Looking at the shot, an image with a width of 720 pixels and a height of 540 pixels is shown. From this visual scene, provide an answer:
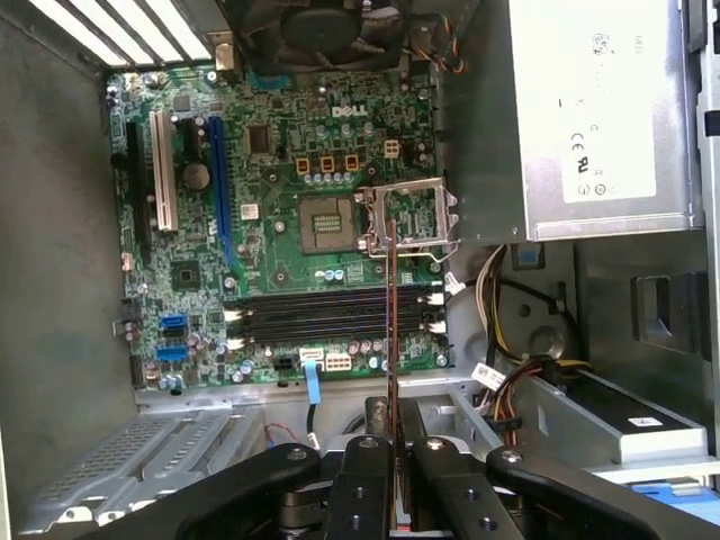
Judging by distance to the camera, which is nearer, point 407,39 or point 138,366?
point 407,39

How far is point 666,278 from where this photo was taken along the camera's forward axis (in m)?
0.203

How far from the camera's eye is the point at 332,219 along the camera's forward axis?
1.108ft

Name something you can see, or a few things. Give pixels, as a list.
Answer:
- ram [389, 314]

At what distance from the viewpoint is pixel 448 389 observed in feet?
1.131

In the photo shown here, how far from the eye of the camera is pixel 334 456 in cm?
11.5

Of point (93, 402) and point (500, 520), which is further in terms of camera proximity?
point (93, 402)

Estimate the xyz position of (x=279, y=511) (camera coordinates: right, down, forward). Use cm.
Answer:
(-1.9, 5.5, 10.2)

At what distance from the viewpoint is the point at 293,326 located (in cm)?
33.6

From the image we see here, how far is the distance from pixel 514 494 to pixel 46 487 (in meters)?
0.253

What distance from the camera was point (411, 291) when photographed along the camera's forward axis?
336mm

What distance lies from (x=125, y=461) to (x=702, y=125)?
13.56 inches

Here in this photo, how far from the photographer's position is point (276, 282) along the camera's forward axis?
340 mm

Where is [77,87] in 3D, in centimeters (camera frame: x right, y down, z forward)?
(-19.7, -13.0, 30.5)

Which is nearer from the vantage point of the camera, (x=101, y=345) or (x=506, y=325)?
(x=101, y=345)

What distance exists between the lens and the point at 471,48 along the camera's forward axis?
254 mm

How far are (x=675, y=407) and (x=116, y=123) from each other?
1.336 ft

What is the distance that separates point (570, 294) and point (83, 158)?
1.235 ft
